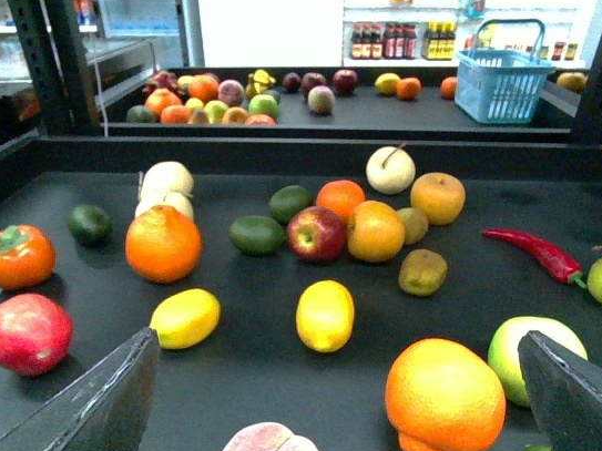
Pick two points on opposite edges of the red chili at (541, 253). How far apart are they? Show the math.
Physical size ~ 14.1 cm
Edge pixels: (501, 228), (581, 278)
Size in the image = sqrt((581 - 501)**2 + (278 - 228)**2) = 94 px
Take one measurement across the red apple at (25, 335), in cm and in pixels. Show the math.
Physical size ~ 7.7 cm
Edge pixels: (9, 369), (45, 297)
Size in the image = sqrt((45 - 9)**2 + (369 - 297)**2) = 80 px
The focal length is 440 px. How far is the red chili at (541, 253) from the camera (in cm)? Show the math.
Distance from the camera = focal length * physical size / size in the image = 440 * 14.1 / 94 = 66.0 cm
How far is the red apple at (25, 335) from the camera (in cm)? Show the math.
Distance from the camera = focal length * physical size / size in the image = 440 * 7.7 / 80 = 42.4 cm
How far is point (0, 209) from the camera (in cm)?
81.7
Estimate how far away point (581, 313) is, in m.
0.556
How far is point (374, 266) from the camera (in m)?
0.650
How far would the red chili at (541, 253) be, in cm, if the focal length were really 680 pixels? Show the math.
Distance from the camera = focal length * physical size / size in the image = 680 * 14.1 / 94 = 102.0 cm
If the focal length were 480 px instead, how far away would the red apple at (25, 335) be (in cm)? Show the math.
Distance from the camera = focal length * physical size / size in the image = 480 * 7.7 / 80 = 46.2 cm
